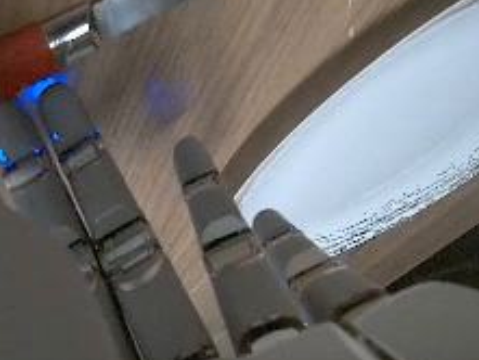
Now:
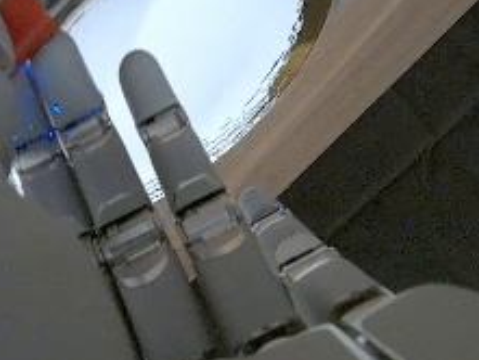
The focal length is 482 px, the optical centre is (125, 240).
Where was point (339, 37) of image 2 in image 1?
out of view
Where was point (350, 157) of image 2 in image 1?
out of view
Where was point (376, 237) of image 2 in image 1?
out of view
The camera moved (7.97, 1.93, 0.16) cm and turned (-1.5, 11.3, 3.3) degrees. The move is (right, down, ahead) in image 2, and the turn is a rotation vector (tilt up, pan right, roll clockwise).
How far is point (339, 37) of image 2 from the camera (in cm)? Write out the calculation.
Match in image 1: out of view, so can't triangulate
Depth ~ 40.2 cm
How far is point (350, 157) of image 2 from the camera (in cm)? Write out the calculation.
Match in image 1: out of view, so can't triangulate
Depth ~ 63.1 cm
